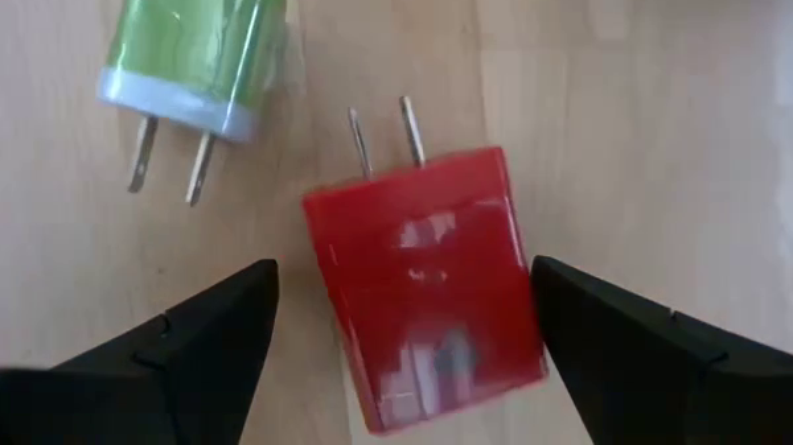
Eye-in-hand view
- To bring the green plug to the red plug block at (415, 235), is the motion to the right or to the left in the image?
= right
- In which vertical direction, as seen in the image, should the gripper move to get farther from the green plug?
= down
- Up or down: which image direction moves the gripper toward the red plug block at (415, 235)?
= up
